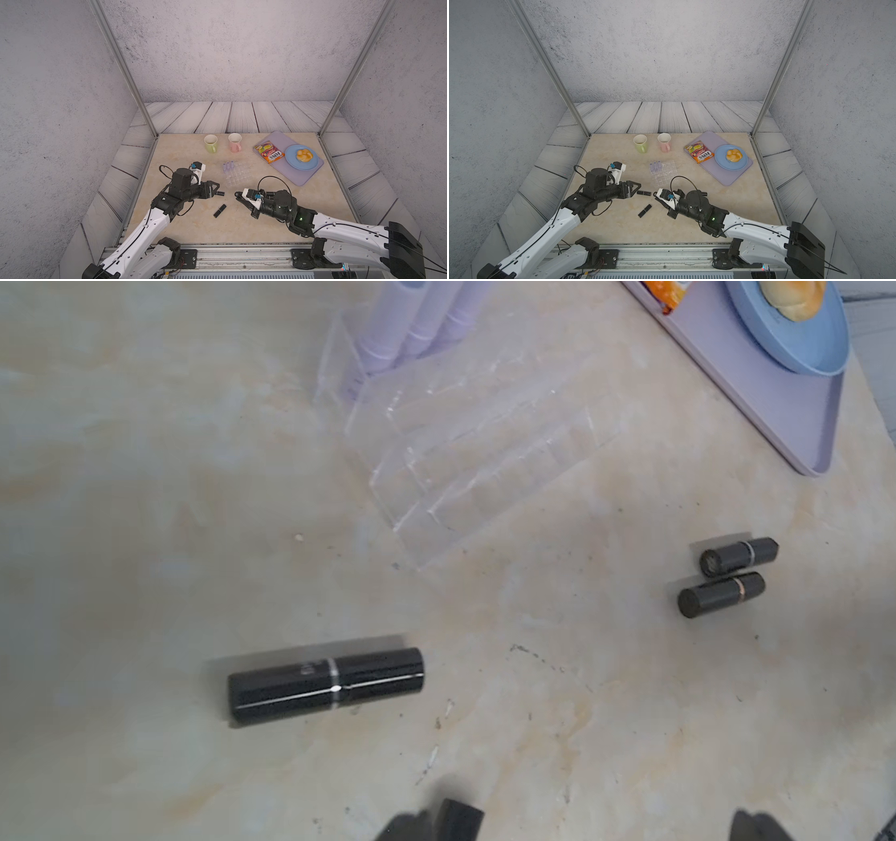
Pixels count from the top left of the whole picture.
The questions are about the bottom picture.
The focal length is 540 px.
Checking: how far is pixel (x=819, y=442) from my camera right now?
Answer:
Roughly 465 mm
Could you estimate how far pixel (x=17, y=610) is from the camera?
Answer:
Roughly 225 mm
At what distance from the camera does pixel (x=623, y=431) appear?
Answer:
Roughly 365 mm
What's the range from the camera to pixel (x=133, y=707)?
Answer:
Roughly 229 mm
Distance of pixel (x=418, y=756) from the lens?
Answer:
Roughly 260 mm
